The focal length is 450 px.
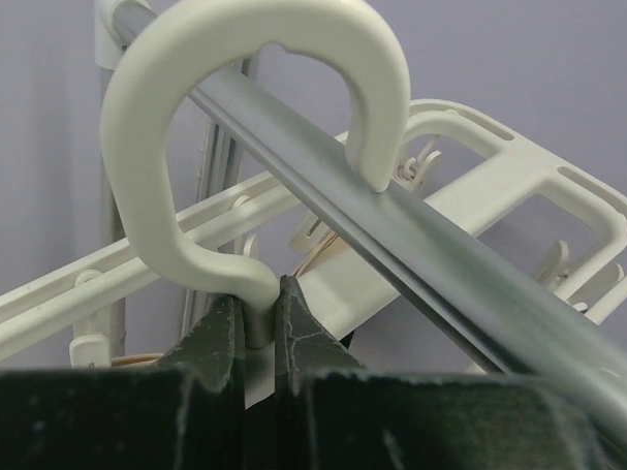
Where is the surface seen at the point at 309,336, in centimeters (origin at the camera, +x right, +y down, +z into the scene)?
(-0.1, 2.1, 9.2)

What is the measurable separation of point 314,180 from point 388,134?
0.098 feet

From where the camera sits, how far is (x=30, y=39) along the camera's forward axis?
1.132 ft

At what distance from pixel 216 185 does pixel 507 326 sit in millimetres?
485

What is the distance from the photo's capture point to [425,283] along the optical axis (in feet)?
0.339

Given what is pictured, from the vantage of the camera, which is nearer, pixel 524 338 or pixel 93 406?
pixel 93 406

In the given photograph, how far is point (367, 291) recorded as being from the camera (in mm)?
170

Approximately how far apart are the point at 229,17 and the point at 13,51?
0.376 meters

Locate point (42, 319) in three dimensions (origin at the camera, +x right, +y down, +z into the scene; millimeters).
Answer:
(-98, 31, 152)

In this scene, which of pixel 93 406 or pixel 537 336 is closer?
pixel 93 406

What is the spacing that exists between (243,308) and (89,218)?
422mm

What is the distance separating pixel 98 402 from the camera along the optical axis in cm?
3.1

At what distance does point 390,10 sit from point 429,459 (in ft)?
1.344

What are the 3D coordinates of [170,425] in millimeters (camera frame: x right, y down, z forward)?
(-11, 14, 33)

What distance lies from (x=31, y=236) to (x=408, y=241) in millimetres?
446

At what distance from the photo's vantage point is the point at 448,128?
241 millimetres

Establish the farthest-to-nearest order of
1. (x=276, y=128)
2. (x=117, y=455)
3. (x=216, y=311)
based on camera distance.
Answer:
(x=276, y=128) → (x=216, y=311) → (x=117, y=455)

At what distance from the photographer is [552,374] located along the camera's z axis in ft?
0.283

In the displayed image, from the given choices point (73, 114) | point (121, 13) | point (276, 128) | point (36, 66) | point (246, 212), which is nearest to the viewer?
point (276, 128)

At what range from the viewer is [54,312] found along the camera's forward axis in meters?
0.155

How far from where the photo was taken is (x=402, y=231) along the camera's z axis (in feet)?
0.353

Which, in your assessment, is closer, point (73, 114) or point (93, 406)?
point (93, 406)

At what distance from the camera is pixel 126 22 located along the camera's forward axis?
0.816 ft
